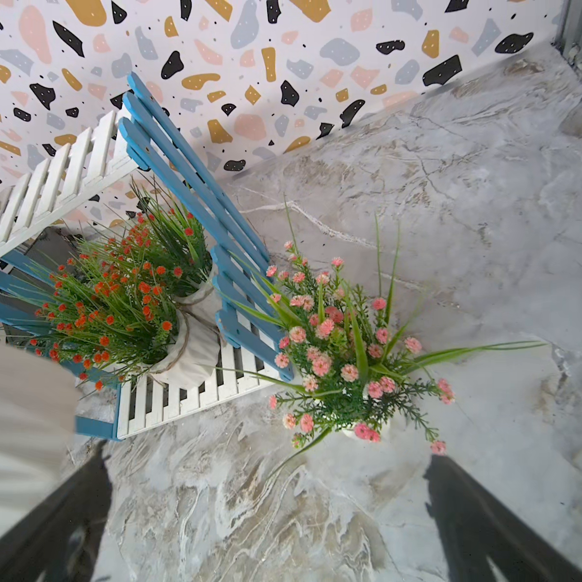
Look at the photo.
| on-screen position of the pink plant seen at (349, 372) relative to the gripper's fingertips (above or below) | above |
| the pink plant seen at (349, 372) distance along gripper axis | 4.2 in |
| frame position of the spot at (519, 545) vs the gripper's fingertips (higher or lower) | lower |
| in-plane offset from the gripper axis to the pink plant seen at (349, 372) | 2.0 in right / 2.1 in down |
